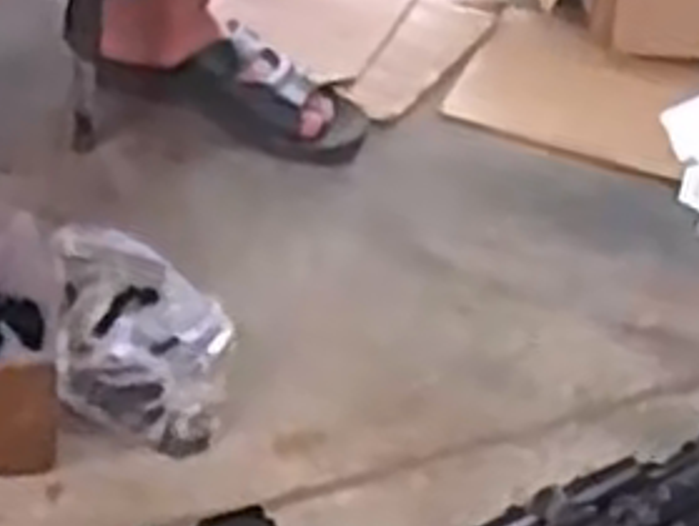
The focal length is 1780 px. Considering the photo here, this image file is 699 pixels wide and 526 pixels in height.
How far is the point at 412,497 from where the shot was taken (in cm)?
128.0

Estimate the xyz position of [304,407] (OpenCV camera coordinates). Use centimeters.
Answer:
(-3.5, 11.1, 137.1)

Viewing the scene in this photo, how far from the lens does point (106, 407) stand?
1.302 m

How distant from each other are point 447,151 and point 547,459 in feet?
1.421

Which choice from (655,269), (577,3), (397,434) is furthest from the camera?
(577,3)

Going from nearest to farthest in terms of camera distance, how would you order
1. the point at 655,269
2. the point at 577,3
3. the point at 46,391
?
1. the point at 46,391
2. the point at 655,269
3. the point at 577,3

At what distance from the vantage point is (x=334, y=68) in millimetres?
1742

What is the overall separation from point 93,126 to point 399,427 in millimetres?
428

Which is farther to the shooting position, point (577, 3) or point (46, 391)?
point (577, 3)

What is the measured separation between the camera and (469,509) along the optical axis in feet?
4.162

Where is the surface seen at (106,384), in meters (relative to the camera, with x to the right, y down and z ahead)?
(-0.179, 0.089, 1.304)

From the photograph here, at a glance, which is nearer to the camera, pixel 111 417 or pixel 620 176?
pixel 111 417

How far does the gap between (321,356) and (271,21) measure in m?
0.480

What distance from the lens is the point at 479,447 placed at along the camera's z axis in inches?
51.95

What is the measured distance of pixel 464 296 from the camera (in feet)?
4.910

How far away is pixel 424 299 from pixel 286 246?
125 mm

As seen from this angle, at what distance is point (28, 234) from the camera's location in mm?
1396

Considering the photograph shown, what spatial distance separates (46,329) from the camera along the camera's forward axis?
4.486ft

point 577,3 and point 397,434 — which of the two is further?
point 577,3

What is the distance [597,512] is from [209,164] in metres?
0.563

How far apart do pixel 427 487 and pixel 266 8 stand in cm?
67.2

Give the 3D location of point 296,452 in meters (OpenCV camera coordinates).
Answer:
(-0.040, 0.143, 1.339)

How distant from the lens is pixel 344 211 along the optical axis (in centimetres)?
155.5
